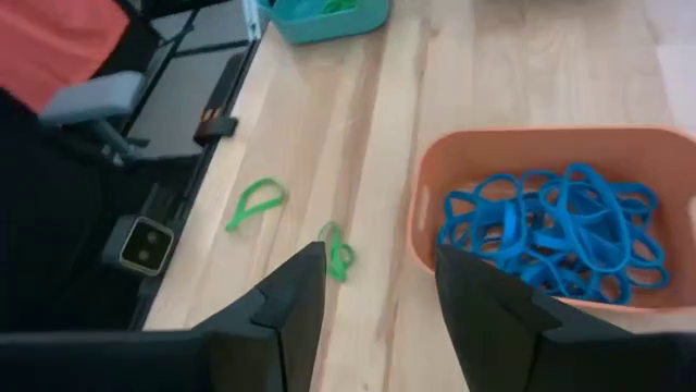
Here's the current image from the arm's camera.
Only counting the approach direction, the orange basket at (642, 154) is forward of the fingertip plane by 0.106 m.
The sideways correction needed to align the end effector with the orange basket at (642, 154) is 0.161 m to the right.
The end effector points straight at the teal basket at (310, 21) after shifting 0.055 m to the left and 0.103 m up.
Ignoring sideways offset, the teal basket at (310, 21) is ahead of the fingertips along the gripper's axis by 0.354 m.
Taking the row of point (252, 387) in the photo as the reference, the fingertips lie above it.
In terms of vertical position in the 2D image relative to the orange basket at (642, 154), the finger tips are further down.
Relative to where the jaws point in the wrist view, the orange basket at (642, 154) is 0.007 m up.
